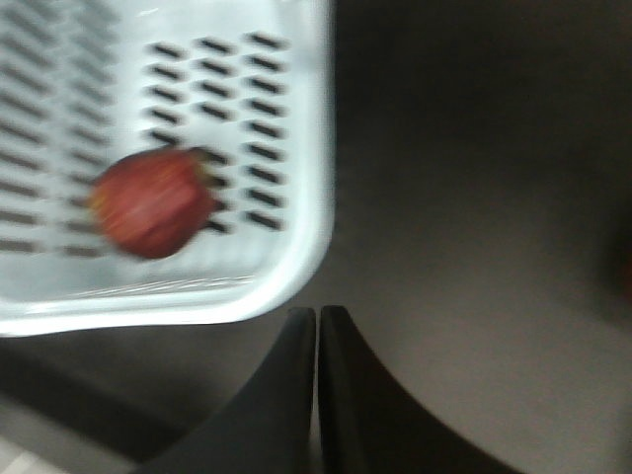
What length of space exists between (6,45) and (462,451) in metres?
0.318

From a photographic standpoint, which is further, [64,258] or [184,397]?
[184,397]

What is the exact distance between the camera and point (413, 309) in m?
0.362

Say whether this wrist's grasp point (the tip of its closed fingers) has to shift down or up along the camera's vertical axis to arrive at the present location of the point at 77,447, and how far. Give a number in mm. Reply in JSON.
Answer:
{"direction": "down", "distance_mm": 107}

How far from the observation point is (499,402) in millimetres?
346

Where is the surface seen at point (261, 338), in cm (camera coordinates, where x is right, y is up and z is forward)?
(-4.2, -8.8, 37.4)

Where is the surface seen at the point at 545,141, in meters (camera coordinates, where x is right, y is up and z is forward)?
(0.170, 0.060, 0.364)

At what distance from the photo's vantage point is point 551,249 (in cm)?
35.3

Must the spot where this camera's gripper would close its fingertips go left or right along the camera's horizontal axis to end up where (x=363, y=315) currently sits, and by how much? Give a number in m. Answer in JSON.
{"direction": "right", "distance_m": 0.036}

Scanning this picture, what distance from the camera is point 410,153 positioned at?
0.376 metres

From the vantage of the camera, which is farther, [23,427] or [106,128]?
[106,128]

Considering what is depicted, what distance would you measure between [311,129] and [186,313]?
112mm

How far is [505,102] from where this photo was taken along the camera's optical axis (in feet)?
1.222

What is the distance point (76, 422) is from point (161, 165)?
173 mm

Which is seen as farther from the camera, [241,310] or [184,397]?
[184,397]

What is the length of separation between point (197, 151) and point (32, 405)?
206 millimetres

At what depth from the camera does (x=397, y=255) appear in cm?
36.8

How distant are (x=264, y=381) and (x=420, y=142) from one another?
0.319m

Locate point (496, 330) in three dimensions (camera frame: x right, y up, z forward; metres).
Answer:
(0.129, -0.077, 0.352)

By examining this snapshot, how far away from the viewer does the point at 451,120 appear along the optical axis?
37.6cm

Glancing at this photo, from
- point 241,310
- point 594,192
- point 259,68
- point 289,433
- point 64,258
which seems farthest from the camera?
point 259,68

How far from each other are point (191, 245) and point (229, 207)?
0.136 ft

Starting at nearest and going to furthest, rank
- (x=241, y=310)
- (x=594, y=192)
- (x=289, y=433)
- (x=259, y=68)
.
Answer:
1. (x=289, y=433)
2. (x=241, y=310)
3. (x=594, y=192)
4. (x=259, y=68)

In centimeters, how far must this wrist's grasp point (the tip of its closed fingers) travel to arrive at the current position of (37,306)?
18.4

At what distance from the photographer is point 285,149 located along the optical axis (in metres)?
0.382

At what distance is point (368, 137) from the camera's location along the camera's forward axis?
38.2 cm

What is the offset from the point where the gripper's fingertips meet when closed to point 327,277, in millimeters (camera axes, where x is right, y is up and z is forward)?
(9, -12, 251)
